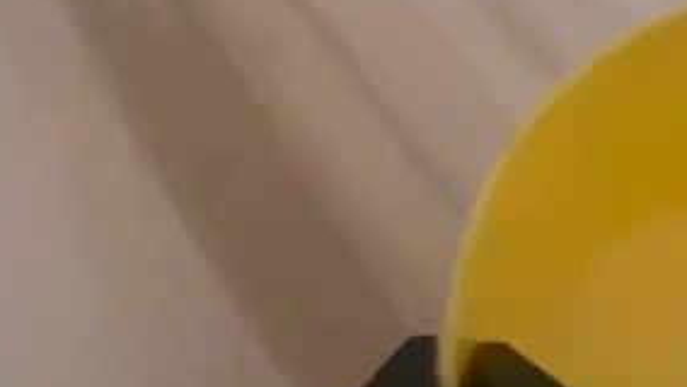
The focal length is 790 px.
Q: In terms of depth, which comes first from the camera: the point at (x=523, y=226) or the point at (x=146, y=269)?
A: The point at (x=523, y=226)
Q: From the viewpoint of this shot, is the point at (x=627, y=146) under 8 centimetres away? (yes/no)
A: No
Q: Could you estimate how far the point at (x=182, y=64) is from the camera? Answer in cm.
A: 18.3 centimetres
Q: I'm trying to tell which is farther from the camera, the point at (x=88, y=383) or the point at (x=226, y=114).
A: The point at (x=226, y=114)
Q: Range to the point at (x=422, y=39)? Answer in cm.
A: 18.6 centimetres
Q: Please compute the straight-line distance between the point at (x=88, y=383) and the point at (x=627, y=146). Answer in cm.
A: 10.2 centimetres
